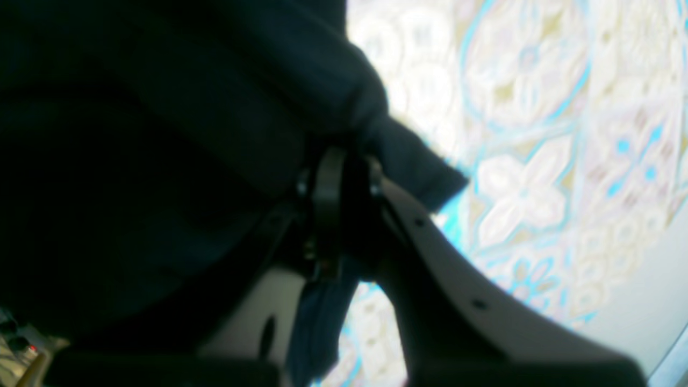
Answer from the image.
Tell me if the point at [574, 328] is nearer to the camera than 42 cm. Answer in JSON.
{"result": true}
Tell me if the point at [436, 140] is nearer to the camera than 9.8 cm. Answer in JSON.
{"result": false}
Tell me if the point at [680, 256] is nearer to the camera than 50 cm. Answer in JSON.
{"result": true}
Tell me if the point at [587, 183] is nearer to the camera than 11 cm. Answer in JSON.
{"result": false}
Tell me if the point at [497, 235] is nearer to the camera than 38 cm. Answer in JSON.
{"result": true}
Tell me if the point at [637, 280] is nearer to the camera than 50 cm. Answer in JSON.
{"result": true}
